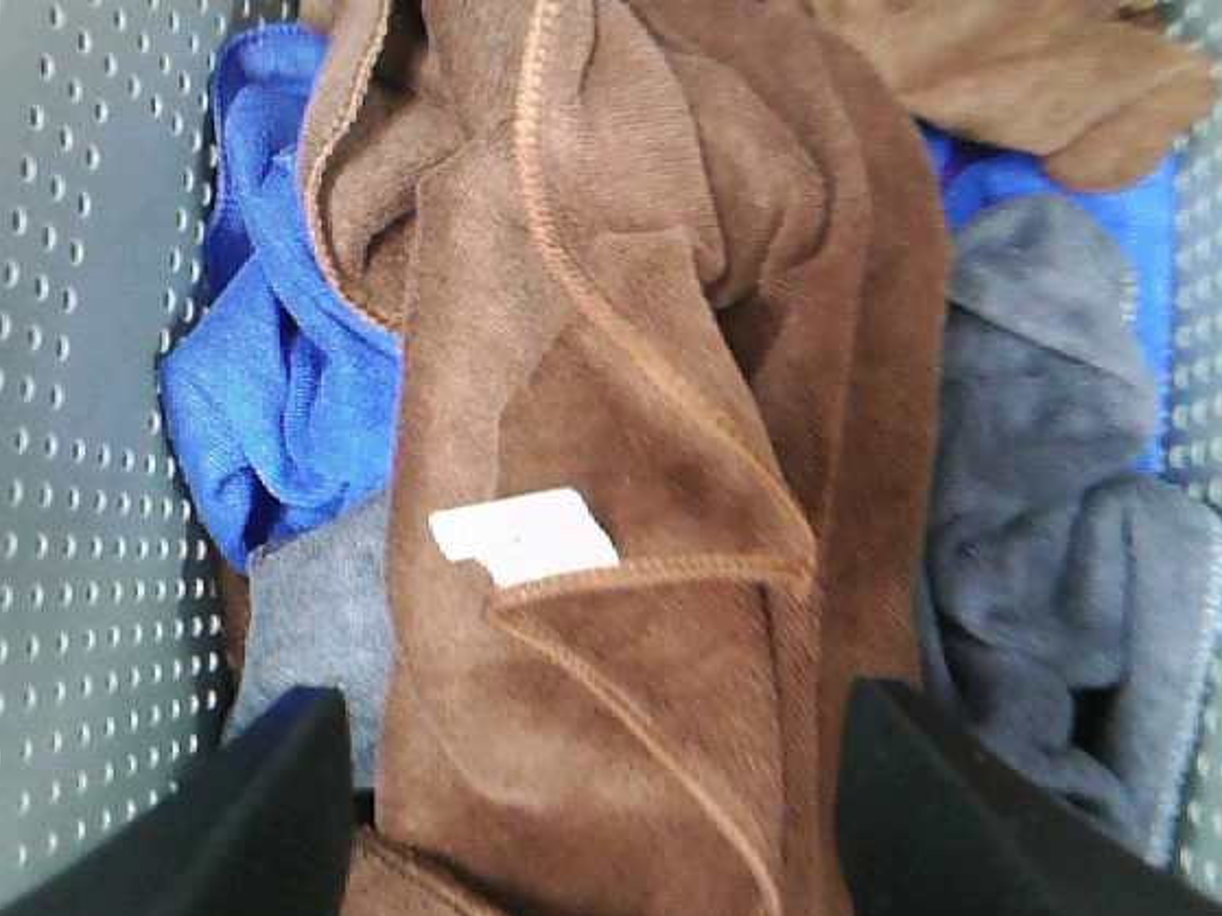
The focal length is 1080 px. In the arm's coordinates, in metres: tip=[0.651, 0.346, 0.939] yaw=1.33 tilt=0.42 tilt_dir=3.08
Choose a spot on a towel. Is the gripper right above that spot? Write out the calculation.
Towel: at (980, 180)
Going straight down, the gripper lands at: (620, 652)
Error right in the image ≈ 0.094 m
Error up in the image ≈ 0.121 m
Image right, in the arm's axes = (cos(yaw), sin(yaw)) = (cos(1.33), sin(1.33)) = (0.238, 0.971)
Image up, in the arm's axes = (-sin(yaw), cos(yaw)) = (-0.971, 0.238)
Move = error right × image right + error up × image up = 0.094 × (0.238, 0.971) + 0.121 × (-0.971, 0.238) = (-0.095, 0.120) m
Target = tip + move = (0.651, 0.346) + (-0.095, 0.120) = (0.556, 0.466) m
Distance to move = √((-0.095)² + 0.120²) = 0.153 m
Lined up (within 0.02 m)? 0.153 ≥ 0.02, so no
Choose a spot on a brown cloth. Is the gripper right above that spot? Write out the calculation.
Brown cloth: at (641, 228)
Going straight down, the gripper lands at: (620, 652)
Error right in the image ≈ 0.003 m
Error up in the image ≈ 0.092 m
Image right, in the arm's axes = (cos(yaw), sin(yaw)) = (cos(1.33), sin(1.33)) = (0.238, 0.971)
Image up, in the arm's axes = (-sin(yaw), cos(yaw)) = (-0.971, 0.238)
Move = error right × image right + error up × image up = 0.003 × (0.238, 0.971) + 0.092 × (-0.971, 0.238) = (-0.089, 0.025) m
Target = tip + move = (0.651, 0.346) + (-0.089, 0.025) = (0.562, 0.371) m
Distance to move = √((-0.089)² + 0.025²) = 0.092 m
Lined up (within 0.02 m)? 0.092 ≥ 0.02, so no
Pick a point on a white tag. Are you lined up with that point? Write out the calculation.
White tag: at (543, 534)
Going straight down, the gripper lands at: (620, 652)
Error right in the image ≈ -0.015 m
Error up in the image ≈ 0.024 m
Image right, in the arm's axes = (cos(yaw), sin(yaw)) = (cos(1.33), sin(1.33)) = (0.238, 0.971)
Image up, in the arm's axes = (-sin(yaw), cos(yaw)) = (-0.971, 0.238)
Move = error right × image right + error up × image up = -0.015 × (0.238, 0.971) + 0.024 × (-0.971, 0.238) = (-0.027, -0.009) m
Target = tip + move = (0.651, 0.346) + (-0.027, -0.009) = (0.624, 0.337) m
Distance to move = √((-0.027)² + (-0.009)²) = 0.028 m
Lined up (within 0.02 m)? 0.028 ≥ 0.02, so no
